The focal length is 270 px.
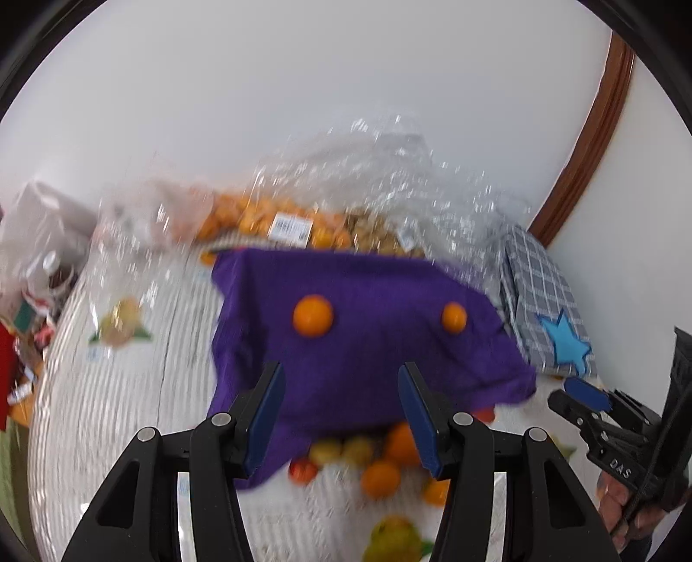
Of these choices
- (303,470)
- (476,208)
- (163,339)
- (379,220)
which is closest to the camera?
(303,470)

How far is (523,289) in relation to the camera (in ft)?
1.232

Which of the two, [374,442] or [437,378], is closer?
[374,442]

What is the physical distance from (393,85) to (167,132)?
1.161 ft

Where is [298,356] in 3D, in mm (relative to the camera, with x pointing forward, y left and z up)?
(256, 42, -55)

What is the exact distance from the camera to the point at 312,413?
0.220 metres

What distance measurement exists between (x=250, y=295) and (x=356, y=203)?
22.5 cm

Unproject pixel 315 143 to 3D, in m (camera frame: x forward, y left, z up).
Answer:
(0.347, 0.038, 0.234)

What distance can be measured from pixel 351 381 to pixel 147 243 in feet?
0.934

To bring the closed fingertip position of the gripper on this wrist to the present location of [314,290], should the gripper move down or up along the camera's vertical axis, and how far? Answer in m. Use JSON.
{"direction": "up", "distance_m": 0.046}

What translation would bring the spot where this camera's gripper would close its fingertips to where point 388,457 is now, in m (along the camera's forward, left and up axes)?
(0.055, -0.038, -0.092)

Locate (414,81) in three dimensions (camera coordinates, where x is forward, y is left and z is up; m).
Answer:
(0.293, -0.113, 0.337)

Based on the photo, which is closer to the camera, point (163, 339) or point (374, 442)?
point (374, 442)

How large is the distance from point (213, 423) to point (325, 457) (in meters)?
0.146

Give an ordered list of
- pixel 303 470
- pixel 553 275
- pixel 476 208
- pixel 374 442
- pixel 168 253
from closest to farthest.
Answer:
1. pixel 303 470
2. pixel 374 442
3. pixel 168 253
4. pixel 476 208
5. pixel 553 275

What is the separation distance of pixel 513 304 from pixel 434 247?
0.545 feet

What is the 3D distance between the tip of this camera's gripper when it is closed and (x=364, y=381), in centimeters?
13.4

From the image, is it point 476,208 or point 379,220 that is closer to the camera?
point 476,208

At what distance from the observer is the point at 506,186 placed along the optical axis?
47.4cm

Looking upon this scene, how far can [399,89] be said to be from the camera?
0.998 ft

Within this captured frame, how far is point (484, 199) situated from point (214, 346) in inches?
13.34

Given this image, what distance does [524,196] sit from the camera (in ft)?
1.627

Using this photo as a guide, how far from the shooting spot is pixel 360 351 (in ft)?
0.910

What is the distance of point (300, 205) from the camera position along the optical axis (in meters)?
0.373

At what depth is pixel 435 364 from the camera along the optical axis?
0.942 feet

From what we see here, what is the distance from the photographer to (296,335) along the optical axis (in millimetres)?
271

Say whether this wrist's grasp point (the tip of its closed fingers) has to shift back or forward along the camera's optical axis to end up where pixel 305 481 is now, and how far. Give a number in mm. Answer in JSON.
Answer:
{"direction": "forward", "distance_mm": 41}
